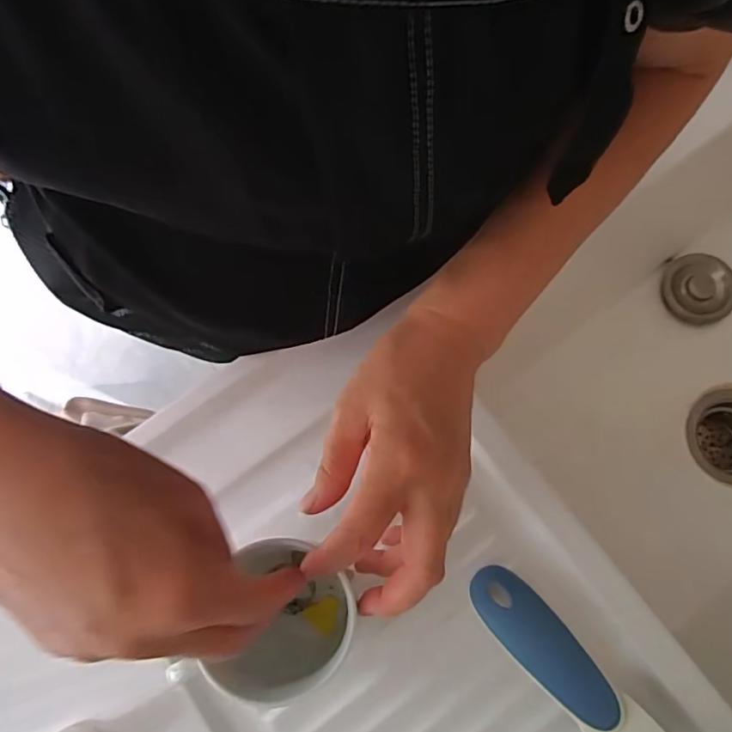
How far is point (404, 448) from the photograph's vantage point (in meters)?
0.238

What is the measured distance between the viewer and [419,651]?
1.088 ft

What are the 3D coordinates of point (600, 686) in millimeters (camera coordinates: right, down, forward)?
(142, 193, 287)

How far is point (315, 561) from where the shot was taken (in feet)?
0.813

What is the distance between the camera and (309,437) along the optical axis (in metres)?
0.391

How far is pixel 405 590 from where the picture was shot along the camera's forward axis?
0.239 m

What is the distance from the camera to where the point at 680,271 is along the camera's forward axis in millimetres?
580

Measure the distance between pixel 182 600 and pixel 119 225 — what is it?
22.3 centimetres

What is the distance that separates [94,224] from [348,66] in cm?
19.3

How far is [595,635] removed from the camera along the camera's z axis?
323 millimetres

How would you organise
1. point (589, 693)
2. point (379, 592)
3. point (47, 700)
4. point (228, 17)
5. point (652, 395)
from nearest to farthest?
1. point (228, 17)
2. point (379, 592)
3. point (589, 693)
4. point (652, 395)
5. point (47, 700)

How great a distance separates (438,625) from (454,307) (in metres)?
0.209

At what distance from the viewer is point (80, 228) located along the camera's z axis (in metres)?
0.312

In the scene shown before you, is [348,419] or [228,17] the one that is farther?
[348,419]

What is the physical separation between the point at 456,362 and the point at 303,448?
0.513ft

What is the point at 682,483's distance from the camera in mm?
523

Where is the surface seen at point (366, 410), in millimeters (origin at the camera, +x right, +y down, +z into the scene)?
(2, 23, 257)

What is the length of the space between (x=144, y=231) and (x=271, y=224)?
118mm

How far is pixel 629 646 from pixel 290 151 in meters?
0.346

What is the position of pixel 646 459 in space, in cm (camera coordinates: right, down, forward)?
(31.3, 10.6, 54.6)

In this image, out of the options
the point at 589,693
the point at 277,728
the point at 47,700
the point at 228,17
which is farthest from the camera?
the point at 47,700

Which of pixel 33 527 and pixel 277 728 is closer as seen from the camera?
pixel 33 527

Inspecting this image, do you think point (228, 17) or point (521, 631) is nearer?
point (228, 17)
